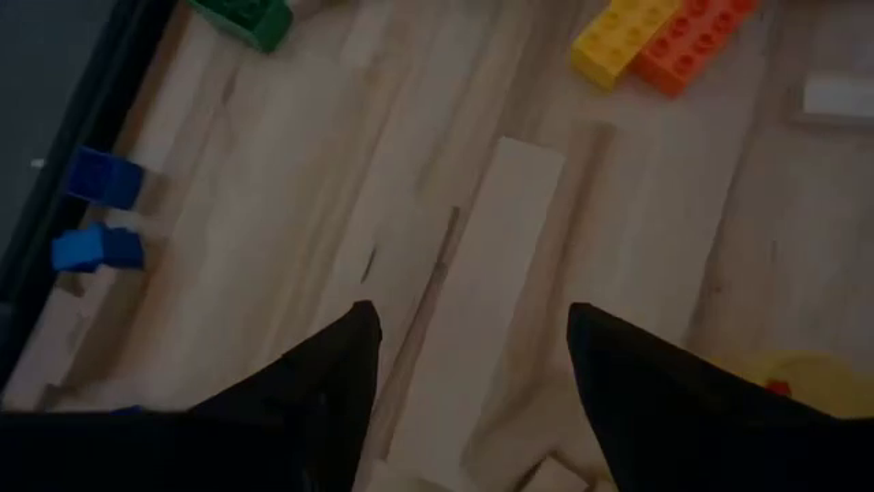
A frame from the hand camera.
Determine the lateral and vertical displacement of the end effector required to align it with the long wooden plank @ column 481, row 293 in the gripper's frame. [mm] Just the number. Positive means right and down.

[14, 57]

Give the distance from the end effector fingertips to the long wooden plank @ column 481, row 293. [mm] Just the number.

151

